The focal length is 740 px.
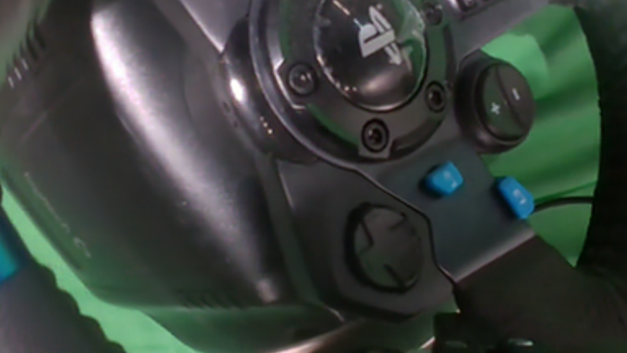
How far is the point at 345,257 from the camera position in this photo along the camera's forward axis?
20.8cm

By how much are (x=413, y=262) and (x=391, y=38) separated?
0.066 m

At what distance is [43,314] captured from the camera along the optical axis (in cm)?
14.4

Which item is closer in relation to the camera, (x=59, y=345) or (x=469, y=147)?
(x=59, y=345)

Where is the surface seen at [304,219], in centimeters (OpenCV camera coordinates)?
(-0.2, 1.2, 20.7)

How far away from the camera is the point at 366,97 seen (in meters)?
0.213

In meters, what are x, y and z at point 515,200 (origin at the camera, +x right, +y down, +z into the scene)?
(0.064, 0.008, 0.233)

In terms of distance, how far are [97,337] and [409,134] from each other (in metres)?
0.109

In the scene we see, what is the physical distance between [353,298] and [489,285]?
0.149ft

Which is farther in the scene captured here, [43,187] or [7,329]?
[43,187]

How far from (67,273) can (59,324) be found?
0.316 meters

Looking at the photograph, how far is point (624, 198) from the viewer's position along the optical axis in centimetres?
26.1

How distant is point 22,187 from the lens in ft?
1.094

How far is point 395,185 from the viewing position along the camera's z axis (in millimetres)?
220

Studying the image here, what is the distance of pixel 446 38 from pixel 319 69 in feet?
0.176

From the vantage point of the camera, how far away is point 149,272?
0.299 m

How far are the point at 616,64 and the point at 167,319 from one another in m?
0.224

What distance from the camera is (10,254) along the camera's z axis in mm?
144

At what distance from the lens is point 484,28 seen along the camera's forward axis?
0.811 feet

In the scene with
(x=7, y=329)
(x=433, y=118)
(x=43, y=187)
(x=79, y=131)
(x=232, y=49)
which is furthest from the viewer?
(x=43, y=187)

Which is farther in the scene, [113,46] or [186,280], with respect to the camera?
[186,280]

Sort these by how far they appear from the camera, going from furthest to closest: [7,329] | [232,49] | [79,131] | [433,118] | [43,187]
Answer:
[43,187] > [79,131] > [433,118] > [232,49] > [7,329]

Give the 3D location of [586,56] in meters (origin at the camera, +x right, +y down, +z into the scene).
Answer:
(0.137, -0.060, 0.365)
